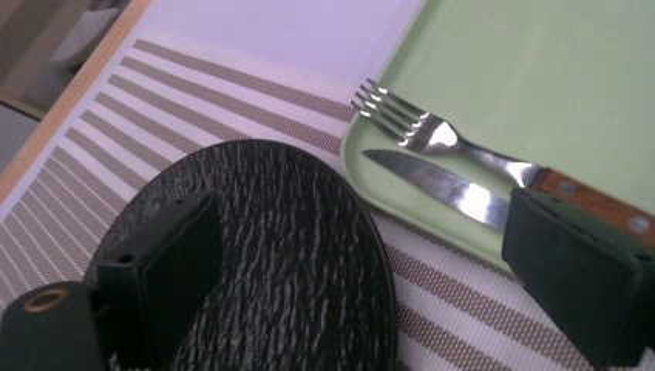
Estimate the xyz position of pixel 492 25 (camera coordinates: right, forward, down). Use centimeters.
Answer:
(9.7, 19.5, -9.4)

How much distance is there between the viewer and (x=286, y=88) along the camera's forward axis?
0.242 m

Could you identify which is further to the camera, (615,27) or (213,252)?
(615,27)

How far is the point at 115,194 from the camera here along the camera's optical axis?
0.274 metres

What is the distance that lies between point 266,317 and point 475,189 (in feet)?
0.412

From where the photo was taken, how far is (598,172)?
5.81 inches

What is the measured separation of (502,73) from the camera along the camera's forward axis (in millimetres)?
182

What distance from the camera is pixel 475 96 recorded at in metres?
0.183

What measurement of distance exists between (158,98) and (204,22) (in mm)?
87

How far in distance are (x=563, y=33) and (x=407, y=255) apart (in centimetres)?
14.5

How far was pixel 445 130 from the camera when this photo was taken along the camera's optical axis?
18.0 centimetres

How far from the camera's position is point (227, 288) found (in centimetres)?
19.2

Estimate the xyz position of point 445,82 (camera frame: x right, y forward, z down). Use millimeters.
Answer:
(69, 192, -59)

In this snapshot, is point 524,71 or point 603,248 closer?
point 603,248

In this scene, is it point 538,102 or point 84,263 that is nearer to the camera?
point 538,102

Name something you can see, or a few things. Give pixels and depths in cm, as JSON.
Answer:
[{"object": "knife", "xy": [441, 186], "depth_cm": 17.1}, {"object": "plate", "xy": [286, 232], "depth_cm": 18.7}, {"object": "tray", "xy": [539, 70], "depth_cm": 17.4}, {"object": "fork", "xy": [433, 135], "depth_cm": 18.3}]

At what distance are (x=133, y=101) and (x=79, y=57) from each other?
1.635 meters

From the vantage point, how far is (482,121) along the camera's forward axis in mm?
176
